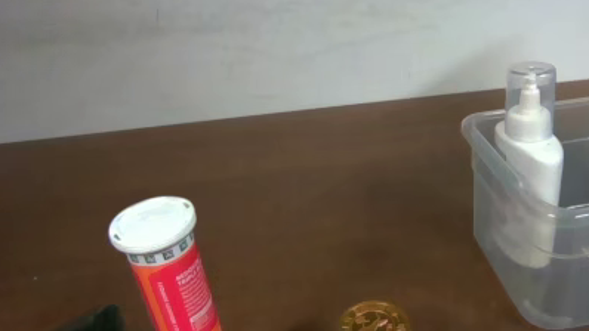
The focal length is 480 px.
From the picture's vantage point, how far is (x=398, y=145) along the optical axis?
0.515 metres

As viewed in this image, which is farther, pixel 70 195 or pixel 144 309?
pixel 70 195

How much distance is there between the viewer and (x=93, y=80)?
61.6 centimetres

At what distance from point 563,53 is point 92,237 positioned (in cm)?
58.5

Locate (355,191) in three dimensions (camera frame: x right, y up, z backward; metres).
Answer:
(0.058, -0.024, -0.448)

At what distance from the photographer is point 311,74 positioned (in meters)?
0.608

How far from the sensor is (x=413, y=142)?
0.517 m

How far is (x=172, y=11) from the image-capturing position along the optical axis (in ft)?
1.878

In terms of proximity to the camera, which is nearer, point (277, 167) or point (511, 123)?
point (511, 123)

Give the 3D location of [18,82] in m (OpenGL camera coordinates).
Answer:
(-0.324, 0.100, -0.618)

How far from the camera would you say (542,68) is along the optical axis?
0.280 meters

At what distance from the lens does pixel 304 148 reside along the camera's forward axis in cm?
53.6

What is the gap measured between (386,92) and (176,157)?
0.889ft

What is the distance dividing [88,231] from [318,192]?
20.6 cm

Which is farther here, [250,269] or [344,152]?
[344,152]

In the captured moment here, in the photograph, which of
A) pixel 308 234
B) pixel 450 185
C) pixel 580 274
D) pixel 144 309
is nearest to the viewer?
pixel 580 274

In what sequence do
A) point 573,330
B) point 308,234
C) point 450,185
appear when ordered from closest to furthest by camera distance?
1. point 573,330
2. point 308,234
3. point 450,185

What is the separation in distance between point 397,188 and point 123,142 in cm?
34.8

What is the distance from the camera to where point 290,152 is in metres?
0.533

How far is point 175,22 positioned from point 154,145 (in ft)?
0.476

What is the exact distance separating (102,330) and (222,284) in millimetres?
280

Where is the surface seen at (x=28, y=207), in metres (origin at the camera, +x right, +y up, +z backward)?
(-0.253, -0.040, -0.503)

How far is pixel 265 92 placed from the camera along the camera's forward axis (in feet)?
2.034
